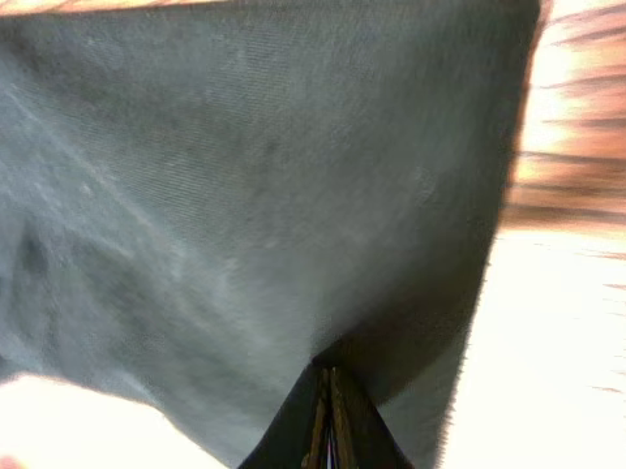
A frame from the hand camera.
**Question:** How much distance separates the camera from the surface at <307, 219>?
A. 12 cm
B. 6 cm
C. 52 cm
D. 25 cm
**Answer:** A.

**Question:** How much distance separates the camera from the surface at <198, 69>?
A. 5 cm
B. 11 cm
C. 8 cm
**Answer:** B.

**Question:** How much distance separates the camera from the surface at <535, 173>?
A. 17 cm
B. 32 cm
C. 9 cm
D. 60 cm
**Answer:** C.

